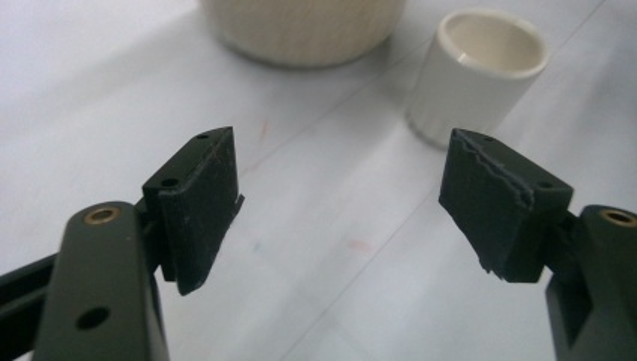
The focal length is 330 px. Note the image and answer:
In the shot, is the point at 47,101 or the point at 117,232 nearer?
the point at 117,232

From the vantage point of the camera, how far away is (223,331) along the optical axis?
0.16 m

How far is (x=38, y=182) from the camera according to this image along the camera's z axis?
0.19 m

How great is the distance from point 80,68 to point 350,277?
0.25m

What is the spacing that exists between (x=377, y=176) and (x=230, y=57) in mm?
156

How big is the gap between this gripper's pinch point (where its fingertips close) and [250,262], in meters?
0.09

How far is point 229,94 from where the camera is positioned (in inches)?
9.57

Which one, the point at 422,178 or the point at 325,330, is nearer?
the point at 325,330

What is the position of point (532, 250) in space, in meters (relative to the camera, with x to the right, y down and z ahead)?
(0.053, 0.017, 0.080)

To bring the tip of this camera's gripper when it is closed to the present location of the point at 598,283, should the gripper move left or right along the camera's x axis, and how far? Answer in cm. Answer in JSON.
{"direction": "right", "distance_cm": 4.6}

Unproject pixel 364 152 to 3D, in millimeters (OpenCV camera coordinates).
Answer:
(31, -19, 224)

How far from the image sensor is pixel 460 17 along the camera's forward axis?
199 millimetres

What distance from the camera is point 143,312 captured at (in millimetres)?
51

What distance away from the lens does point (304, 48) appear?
22.9 cm

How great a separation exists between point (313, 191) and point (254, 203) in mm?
37

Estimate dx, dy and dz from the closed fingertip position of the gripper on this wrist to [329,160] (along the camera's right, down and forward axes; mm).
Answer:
(3, -9, 110)

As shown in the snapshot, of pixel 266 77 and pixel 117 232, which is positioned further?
pixel 266 77

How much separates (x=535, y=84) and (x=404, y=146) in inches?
5.66

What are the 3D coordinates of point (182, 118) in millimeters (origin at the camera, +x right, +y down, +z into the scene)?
(-95, -44, 227)

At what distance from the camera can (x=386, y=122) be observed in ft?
0.79

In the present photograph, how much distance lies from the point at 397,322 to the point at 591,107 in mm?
247

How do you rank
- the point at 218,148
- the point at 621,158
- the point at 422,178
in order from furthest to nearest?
the point at 621,158 > the point at 422,178 > the point at 218,148

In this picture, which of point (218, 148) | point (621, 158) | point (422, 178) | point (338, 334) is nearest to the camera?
point (218, 148)

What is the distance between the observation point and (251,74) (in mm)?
256

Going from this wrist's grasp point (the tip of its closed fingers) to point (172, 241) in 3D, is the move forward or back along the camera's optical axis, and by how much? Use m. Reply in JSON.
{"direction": "back", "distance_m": 0.029}

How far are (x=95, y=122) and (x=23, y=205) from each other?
0.07 metres

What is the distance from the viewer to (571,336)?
63mm
